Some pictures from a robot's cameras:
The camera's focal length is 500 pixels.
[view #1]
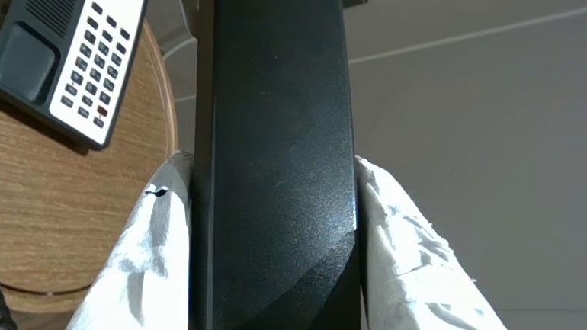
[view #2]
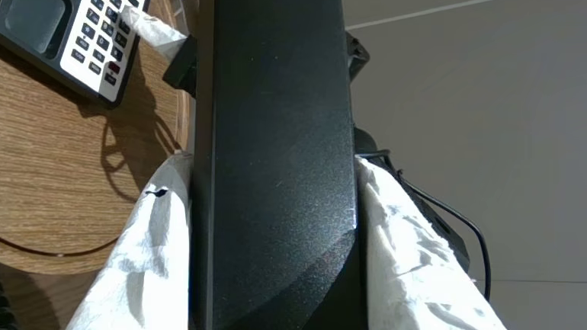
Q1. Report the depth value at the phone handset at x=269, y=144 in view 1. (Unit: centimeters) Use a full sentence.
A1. The phone handset at x=269, y=144 in view 1 has a depth from the camera of 10.3 cm.

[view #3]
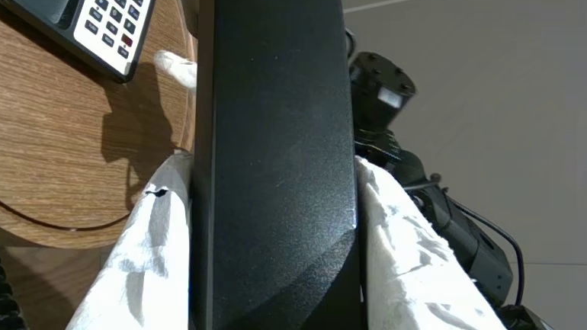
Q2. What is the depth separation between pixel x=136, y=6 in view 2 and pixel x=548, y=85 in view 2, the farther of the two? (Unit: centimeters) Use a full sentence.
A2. Pixel x=548, y=85 in view 2 is more remote from the camera than pixel x=136, y=6 in view 2 by 36.0 cm.

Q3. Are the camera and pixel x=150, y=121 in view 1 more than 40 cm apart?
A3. yes

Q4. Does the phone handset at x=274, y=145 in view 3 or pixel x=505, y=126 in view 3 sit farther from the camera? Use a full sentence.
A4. Seen from the camera, of the phone handset at x=274, y=145 in view 3 and pixel x=505, y=126 in view 3 the further one is pixel x=505, y=126 in view 3.

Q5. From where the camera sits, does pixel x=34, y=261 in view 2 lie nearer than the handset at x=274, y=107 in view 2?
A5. no

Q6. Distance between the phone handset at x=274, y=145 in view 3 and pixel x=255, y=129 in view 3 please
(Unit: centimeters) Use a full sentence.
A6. The phone handset at x=274, y=145 in view 3 and pixel x=255, y=129 in view 3 sit about 0.5 cm from each other.

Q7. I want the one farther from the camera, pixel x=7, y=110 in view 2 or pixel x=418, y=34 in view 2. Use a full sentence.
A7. Comparing pixel x=7, y=110 in view 2 with pixel x=418, y=34 in view 2, the object at greater depth is pixel x=418, y=34 in view 2.

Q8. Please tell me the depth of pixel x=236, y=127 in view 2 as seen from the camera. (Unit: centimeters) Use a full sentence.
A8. The depth at pixel x=236, y=127 in view 2 is 11.2 cm.

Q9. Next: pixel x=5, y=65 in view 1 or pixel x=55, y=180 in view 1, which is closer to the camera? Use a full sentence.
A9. Looking at pixel x=5, y=65 in view 1 and pixel x=55, y=180 in view 1, the camera sits closer to pixel x=5, y=65 in view 1.

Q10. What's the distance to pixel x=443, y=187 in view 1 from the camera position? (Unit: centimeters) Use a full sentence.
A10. Relative to the camera, pixel x=443, y=187 in view 1 sits at a depth of 90.0 cm.

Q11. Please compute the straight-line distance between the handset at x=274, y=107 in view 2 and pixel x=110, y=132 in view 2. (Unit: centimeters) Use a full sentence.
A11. The handset at x=274, y=107 in view 2 and pixel x=110, y=132 in view 2 sit about 45.8 cm from each other.

